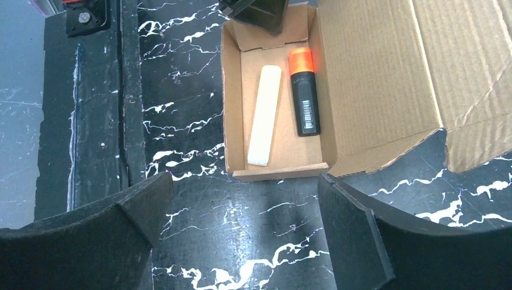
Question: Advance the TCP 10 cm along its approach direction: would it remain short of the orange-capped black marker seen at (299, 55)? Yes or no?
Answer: yes

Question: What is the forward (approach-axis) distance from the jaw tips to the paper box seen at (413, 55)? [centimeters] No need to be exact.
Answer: approx. 7 cm

